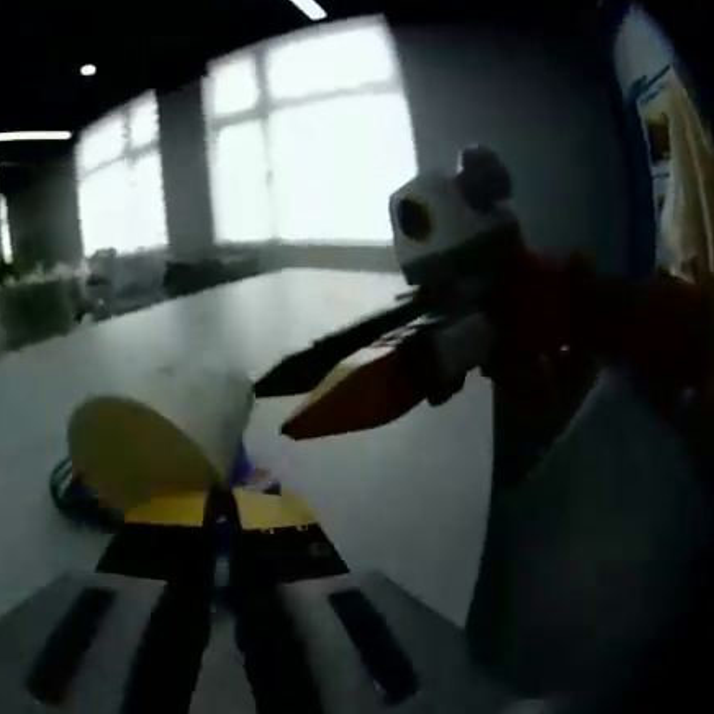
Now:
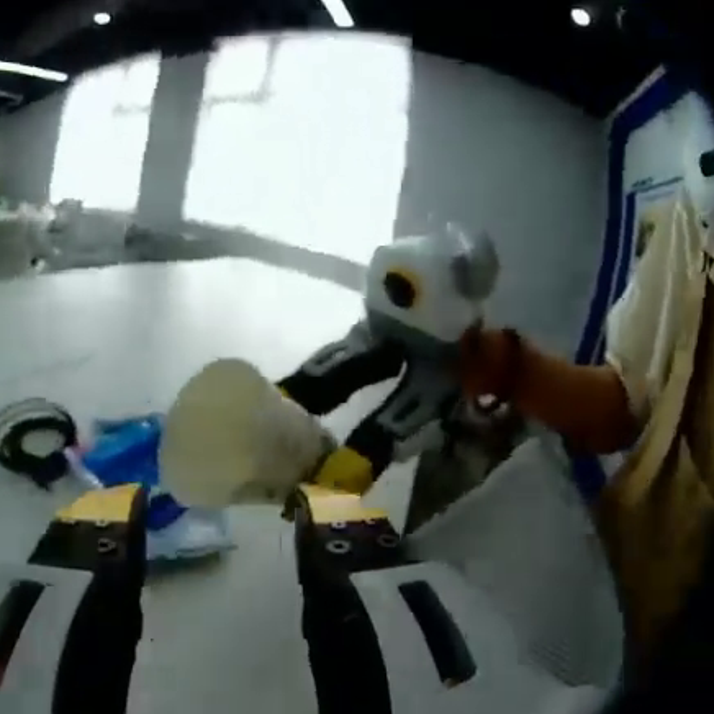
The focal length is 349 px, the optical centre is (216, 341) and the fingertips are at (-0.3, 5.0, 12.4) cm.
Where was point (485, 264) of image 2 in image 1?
[490, 174]
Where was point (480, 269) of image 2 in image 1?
[487, 181]
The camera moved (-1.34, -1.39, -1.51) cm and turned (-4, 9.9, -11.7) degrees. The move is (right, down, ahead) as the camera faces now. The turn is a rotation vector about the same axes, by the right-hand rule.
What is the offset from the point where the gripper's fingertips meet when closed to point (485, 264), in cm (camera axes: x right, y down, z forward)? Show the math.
Match in image 1: (490, 174)
Lens distortion: too large to triangulate
Estimated depth ≈ 15.5 cm
Right of the camera ≈ 15.7 cm
Down from the camera ≈ -4.5 cm
Offset = (right, down, depth) - fingertips = (15.7, -4.5, 15.5) - (-0.3, 5.0, 12.4) = (16.0, -9.5, 3.1) cm
Between the fingers? no
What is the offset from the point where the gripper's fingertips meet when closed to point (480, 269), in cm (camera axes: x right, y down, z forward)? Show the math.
Match in image 1: (487, 181)
Lens distortion: too large to triangulate
Estimated depth ≈ 15.6 cm
Right of the camera ≈ 15.3 cm
Down from the camera ≈ -4.2 cm
Offset = (right, down, depth) - fingertips = (15.3, -4.2, 15.6) - (-0.3, 5.0, 12.4) = (15.6, -9.2, 3.2) cm
Between the fingers? no
